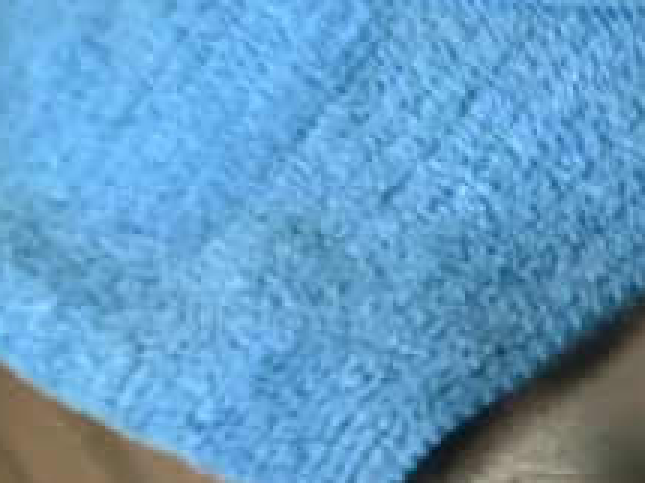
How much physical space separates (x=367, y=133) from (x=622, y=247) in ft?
0.150

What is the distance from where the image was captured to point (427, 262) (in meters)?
0.145

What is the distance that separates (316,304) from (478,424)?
3.2 cm

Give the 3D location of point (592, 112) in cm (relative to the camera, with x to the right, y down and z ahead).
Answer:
(3.6, -1.7, 13.2)

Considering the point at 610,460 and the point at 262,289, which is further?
the point at 262,289

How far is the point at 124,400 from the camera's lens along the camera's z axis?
171 mm

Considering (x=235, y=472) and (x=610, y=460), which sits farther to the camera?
(x=235, y=472)

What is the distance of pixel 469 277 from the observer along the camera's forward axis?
0.140m

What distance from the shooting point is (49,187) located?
0.665 feet

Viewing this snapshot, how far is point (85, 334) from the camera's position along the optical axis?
181 millimetres

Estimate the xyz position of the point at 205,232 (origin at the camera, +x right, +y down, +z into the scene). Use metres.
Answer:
(-0.021, -0.001, 0.174)

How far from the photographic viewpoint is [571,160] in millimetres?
133

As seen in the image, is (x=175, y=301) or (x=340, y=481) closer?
(x=340, y=481)

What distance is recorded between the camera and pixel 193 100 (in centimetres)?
18.1

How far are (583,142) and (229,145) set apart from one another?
0.066m

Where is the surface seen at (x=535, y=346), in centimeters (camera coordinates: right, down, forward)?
(2.9, 1.5, 13.3)

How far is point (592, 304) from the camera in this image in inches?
5.13

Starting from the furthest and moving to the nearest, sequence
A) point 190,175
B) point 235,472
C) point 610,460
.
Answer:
point 190,175, point 235,472, point 610,460

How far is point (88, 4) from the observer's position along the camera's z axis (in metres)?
0.203

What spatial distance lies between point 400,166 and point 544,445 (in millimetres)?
47

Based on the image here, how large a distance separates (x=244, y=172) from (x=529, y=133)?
0.178 feet

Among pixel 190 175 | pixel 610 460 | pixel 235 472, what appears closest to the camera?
pixel 610 460
